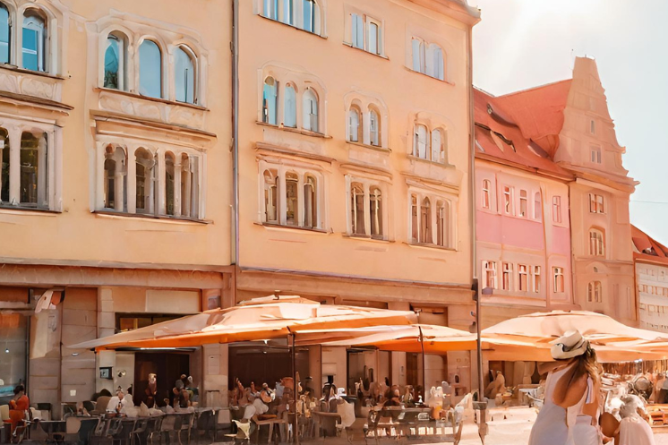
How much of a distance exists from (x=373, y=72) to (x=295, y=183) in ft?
19.0

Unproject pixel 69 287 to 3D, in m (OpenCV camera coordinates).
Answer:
(-6.29, 1.56, 25.91)

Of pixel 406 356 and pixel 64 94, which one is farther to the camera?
pixel 406 356

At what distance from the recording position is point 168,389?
28.5 m

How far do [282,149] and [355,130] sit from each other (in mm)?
4219

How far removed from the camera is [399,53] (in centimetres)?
3776

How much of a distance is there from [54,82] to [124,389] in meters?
7.50

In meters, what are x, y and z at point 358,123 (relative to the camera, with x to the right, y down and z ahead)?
(0.80, -3.22, 35.62)

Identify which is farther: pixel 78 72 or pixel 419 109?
pixel 419 109

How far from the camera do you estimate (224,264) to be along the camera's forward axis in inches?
1163

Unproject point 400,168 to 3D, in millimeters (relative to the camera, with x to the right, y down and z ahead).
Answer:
(2247, -1818, 37217)

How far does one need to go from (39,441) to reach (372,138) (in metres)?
17.6

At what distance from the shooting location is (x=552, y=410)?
1038cm

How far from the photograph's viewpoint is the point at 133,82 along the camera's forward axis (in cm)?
2746

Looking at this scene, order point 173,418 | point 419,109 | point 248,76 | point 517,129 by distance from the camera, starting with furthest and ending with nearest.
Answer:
point 517,129 → point 419,109 → point 248,76 → point 173,418

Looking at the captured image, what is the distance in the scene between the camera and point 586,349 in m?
10.2

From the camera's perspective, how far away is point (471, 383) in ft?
133

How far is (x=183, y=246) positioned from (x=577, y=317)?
1007cm

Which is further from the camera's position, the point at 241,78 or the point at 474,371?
the point at 474,371

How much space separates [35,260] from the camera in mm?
24793

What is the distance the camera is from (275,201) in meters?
31.9

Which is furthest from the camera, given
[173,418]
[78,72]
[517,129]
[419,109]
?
[517,129]

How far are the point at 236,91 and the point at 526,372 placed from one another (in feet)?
74.4
